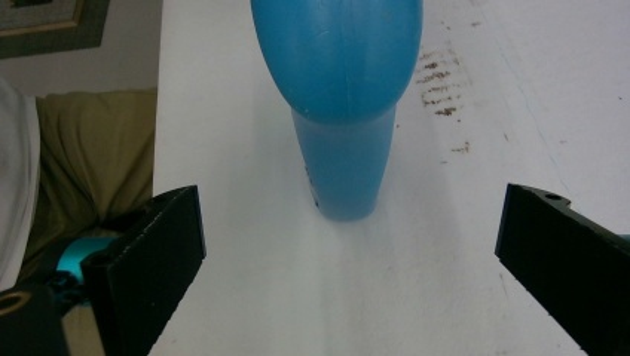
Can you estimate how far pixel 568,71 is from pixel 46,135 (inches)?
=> 22.5 inches.
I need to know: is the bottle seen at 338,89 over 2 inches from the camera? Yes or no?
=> Yes.
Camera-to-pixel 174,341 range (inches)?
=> 8.4 inches.
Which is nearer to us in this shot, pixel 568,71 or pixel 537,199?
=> Pixel 537,199.
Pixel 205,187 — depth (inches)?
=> 9.9 inches.
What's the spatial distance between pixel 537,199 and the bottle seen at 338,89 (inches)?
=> 2.4 inches.
